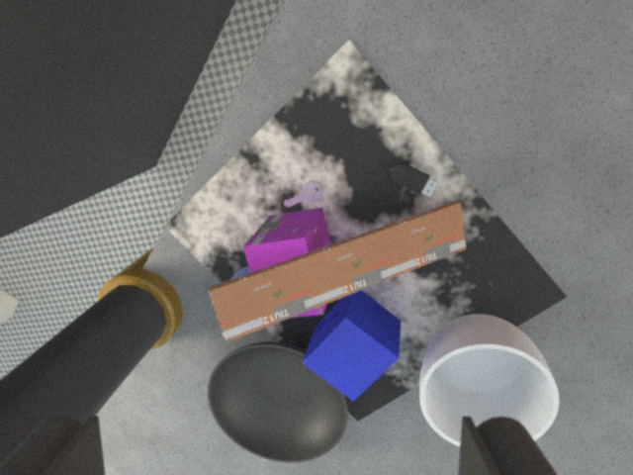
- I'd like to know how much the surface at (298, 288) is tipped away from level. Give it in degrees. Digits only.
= 34
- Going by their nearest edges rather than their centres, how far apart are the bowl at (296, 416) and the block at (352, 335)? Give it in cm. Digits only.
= 0.7
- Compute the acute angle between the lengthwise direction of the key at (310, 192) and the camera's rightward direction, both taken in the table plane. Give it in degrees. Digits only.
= 37
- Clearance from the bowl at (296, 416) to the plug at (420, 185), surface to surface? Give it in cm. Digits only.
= 18.6
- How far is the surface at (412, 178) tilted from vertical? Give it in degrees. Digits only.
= 90
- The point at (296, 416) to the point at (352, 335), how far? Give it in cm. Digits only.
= 17.4
